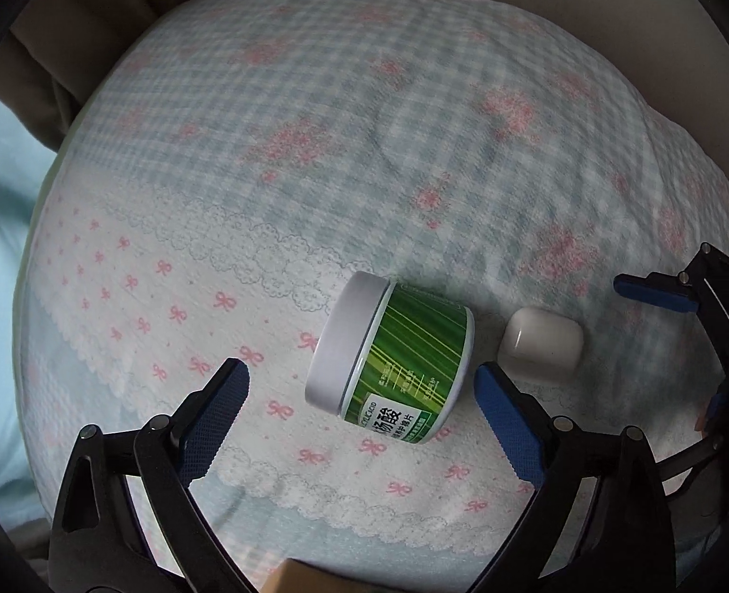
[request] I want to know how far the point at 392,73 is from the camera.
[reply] 167 mm
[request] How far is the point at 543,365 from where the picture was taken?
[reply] 141 mm
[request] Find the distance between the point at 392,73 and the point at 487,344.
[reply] 198 mm
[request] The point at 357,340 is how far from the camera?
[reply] 103 mm
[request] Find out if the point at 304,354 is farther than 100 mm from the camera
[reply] yes
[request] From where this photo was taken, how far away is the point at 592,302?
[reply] 154 mm
